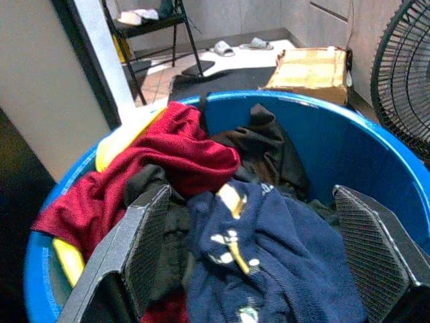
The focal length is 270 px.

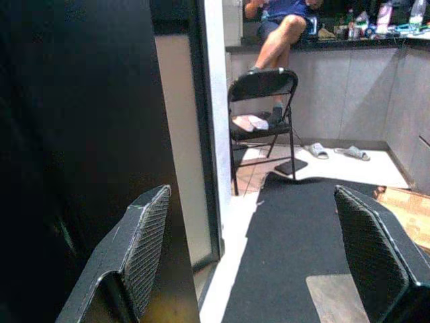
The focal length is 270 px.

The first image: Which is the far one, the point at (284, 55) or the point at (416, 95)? The point at (284, 55)
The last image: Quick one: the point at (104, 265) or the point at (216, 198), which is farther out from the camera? The point at (216, 198)
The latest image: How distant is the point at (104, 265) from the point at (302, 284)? 1.157 m
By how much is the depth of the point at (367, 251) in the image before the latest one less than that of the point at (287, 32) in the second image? 1.461 m
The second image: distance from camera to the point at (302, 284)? 1.073 m
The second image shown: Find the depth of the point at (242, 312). 0.984 m
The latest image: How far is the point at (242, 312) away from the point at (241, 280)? 0.140 m
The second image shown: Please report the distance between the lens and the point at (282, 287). 1.069 m
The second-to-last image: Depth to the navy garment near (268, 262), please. 0.191 m
